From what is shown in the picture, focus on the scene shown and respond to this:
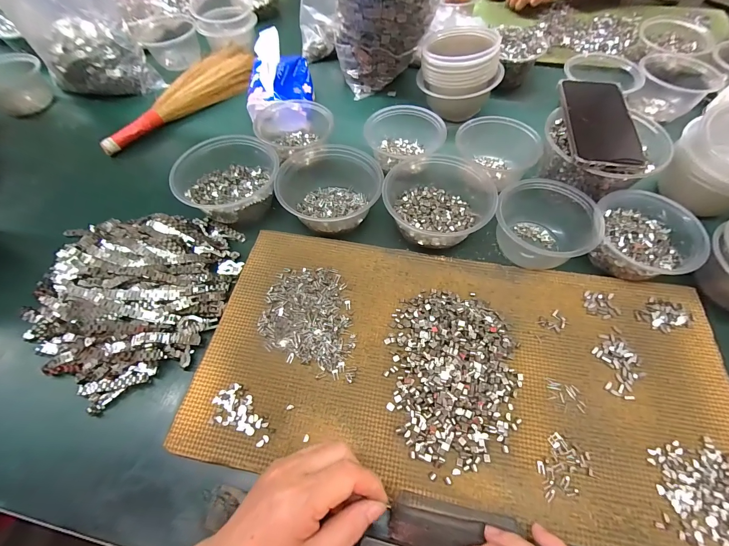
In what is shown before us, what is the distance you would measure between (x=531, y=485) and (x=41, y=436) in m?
0.466

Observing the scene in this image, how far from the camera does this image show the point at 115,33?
0.546 m

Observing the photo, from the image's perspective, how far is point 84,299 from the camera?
1.082 ft

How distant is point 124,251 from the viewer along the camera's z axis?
1.189 feet

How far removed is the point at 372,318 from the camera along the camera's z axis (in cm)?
36.8

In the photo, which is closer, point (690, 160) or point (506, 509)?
point (506, 509)

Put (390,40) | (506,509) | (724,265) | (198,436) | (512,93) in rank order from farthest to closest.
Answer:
(512,93) → (390,40) → (724,265) → (198,436) → (506,509)

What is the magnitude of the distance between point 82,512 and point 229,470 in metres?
0.124

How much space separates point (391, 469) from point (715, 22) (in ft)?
3.418

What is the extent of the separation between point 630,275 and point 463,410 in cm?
25.3

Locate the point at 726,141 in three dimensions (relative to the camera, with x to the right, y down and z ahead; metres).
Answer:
(0.470, -0.171, 0.423)

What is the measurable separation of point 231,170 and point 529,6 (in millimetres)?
723

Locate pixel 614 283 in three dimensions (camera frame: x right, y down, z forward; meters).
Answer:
(0.296, 0.012, 0.386)

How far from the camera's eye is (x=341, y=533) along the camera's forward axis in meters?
0.222

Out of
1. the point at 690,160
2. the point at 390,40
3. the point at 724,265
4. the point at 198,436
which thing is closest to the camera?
the point at 198,436

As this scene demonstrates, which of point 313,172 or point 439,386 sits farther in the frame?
point 313,172

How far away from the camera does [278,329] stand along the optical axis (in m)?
0.356

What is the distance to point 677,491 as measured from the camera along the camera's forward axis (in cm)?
27.4

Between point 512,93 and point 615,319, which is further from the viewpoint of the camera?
point 512,93

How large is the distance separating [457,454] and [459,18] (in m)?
0.713

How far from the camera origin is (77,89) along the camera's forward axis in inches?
22.25

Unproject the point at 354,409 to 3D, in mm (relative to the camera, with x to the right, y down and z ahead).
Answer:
(-10, 132, 317)

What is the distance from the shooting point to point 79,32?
0.538 m
